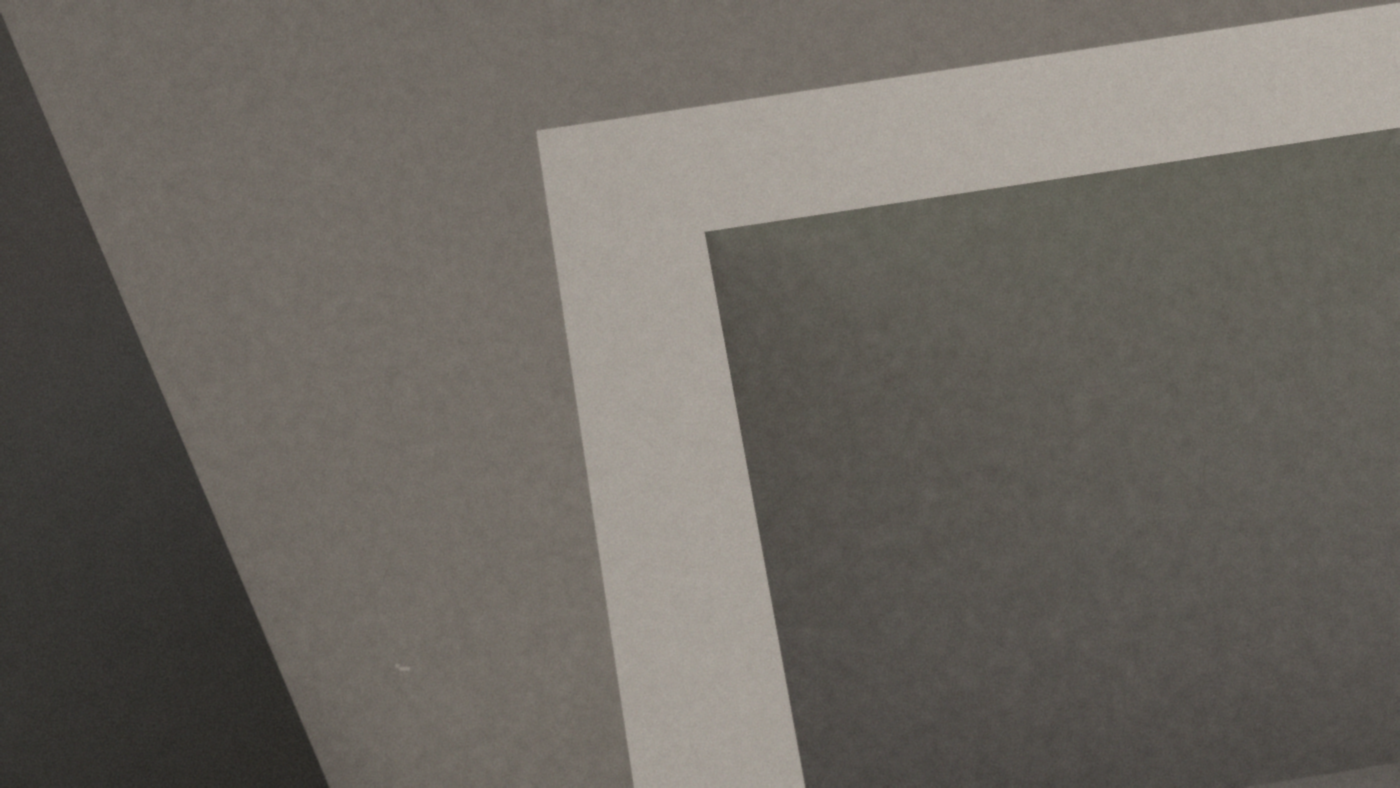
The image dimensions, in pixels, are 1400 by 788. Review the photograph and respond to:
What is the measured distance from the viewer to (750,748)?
0.752ft

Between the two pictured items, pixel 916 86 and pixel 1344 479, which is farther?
pixel 1344 479

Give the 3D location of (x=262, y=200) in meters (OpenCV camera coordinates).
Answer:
(-0.072, -0.032, 0.462)

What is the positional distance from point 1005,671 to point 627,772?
0.08 meters

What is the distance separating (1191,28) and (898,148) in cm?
22.7

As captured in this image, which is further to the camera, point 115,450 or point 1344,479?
point 1344,479

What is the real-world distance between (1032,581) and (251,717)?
9.9 cm

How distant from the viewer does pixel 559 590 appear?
42.5 centimetres

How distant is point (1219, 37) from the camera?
0.860 ft

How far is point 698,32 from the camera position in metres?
0.47

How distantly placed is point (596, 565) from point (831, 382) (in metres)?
0.15

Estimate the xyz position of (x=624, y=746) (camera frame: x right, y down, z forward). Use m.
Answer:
(-0.011, 0.052, 0.413)

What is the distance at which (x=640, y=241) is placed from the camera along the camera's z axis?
25.4cm

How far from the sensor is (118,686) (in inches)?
12.67

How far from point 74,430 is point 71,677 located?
0.04m

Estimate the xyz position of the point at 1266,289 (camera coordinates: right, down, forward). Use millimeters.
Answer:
(56, -10, 279)

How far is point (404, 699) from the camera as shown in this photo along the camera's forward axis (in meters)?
0.42

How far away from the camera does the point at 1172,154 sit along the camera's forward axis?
0.840 feet

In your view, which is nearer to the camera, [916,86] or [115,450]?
[916,86]

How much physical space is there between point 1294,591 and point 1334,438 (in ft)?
0.13

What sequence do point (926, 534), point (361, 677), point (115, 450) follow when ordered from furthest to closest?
point (361, 677)
point (926, 534)
point (115, 450)

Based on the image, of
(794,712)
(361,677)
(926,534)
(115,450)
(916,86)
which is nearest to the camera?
(916,86)

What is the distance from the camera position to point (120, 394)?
281 mm
